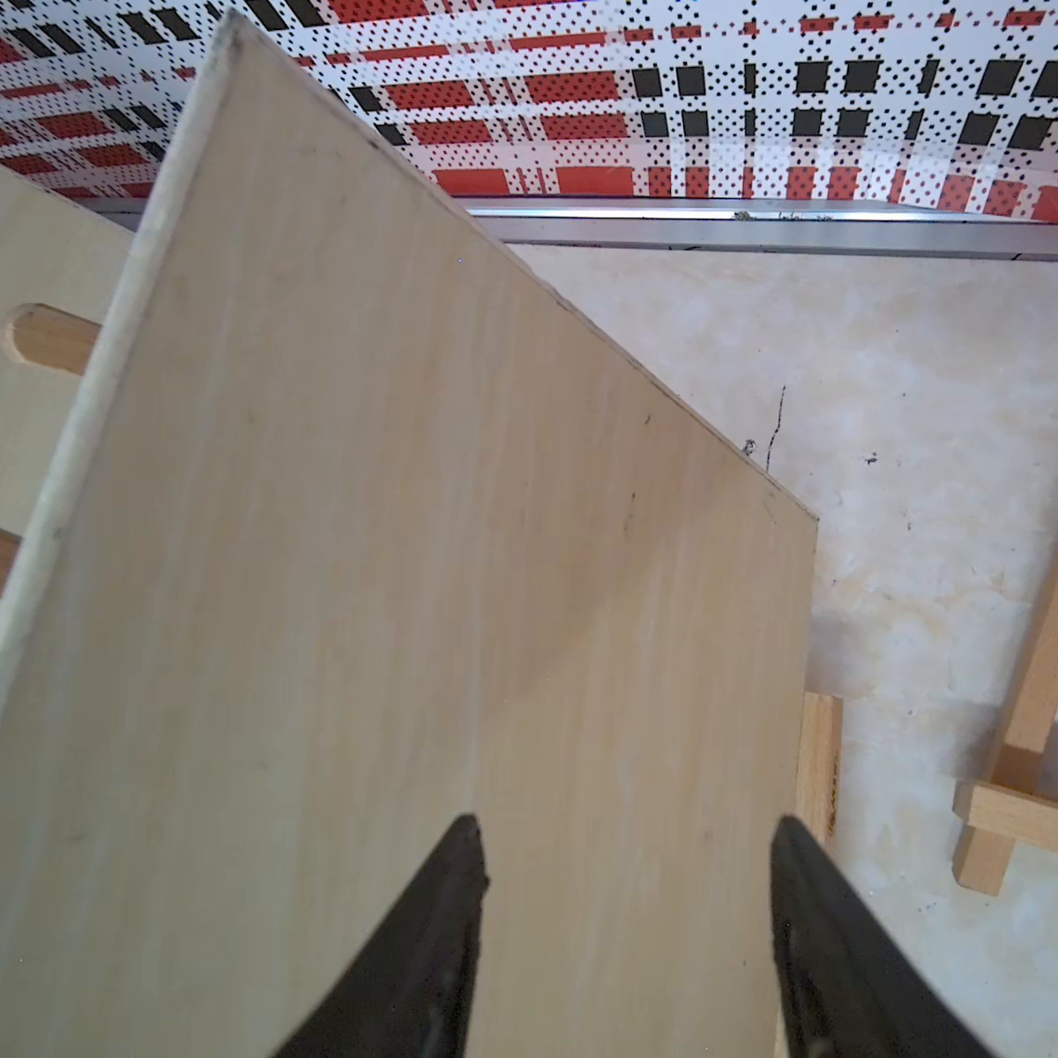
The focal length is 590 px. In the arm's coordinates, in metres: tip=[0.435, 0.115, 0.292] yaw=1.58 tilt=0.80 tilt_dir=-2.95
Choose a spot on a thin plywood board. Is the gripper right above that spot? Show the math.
Thin plywood board: at (407, 575)
Going straight down, the gripper lands at: (682, 789)
Offset right in the image ≈ -0.049 m
Offset up in the image ≈ 0.047 m
Image right, in the arm's axes = (cos(yaw), sin(yaw)) = (cos(1.58), sin(1.58)) = (-0.009, 1.000)
Image up, in the arm's axes = (-sin(yaw), cos(yaw)) = (-1.000, -0.009)
Move = offset right · image right + offset up · image up = -0.049 · (-0.009, 1.000) + 0.047 · (-1.000, -0.009) = (-0.047, -0.049) m
Target = tip + move = (0.435, 0.115) + (-0.047, -0.049) = (0.388, 0.066) m
Distance to move = √((-0.047)² + (-0.049)²) = 0.068 m
Lined up (within 0.02 m)? 0.068 ≥ 0.02, so no
